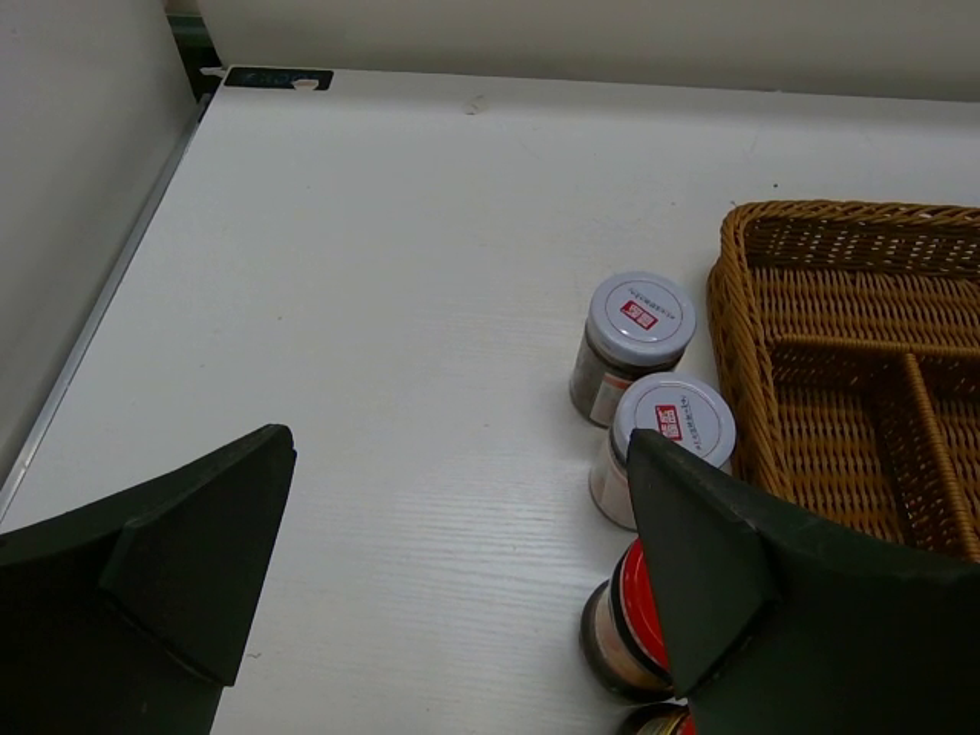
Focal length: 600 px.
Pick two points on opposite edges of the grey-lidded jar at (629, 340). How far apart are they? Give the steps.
True size ≈ 10.6 cm
Edges: (589, 420), (661, 278)
Apparent size = √((661 - 589)² + (420 - 278)²) = 159 px
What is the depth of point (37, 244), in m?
0.468
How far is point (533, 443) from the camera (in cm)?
40.8
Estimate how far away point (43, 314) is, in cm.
48.0
